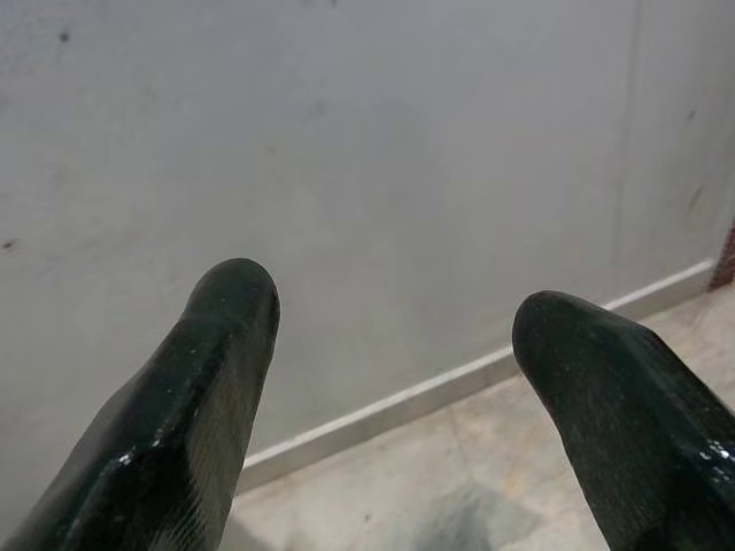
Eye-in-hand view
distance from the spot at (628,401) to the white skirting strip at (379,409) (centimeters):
91.7
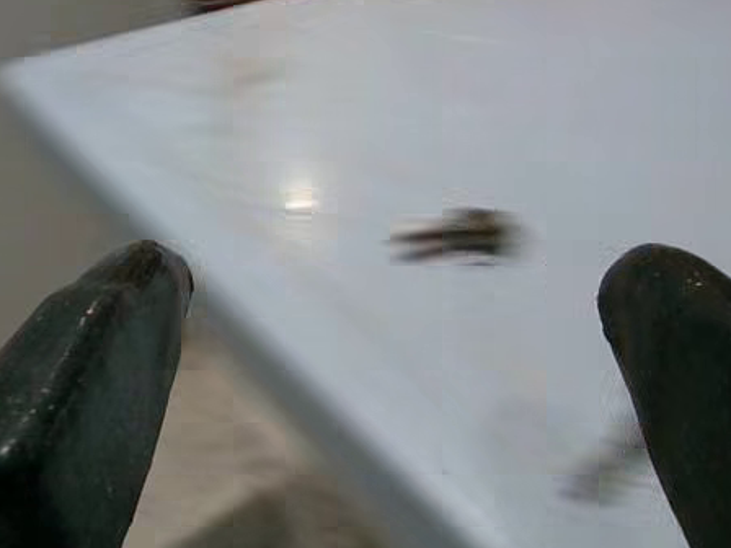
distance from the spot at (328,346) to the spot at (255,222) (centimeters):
8.1
